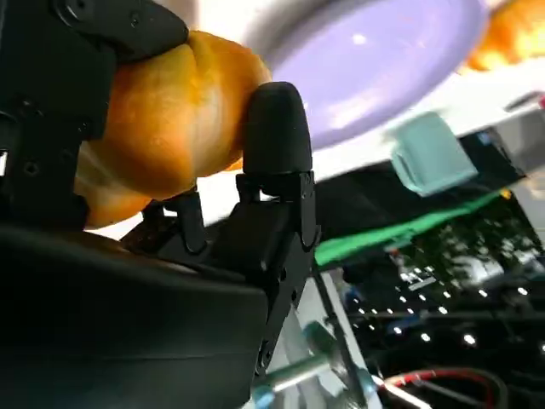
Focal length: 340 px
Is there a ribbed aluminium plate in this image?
no

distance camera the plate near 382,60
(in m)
0.28 meters

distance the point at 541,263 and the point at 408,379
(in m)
1.99 meters

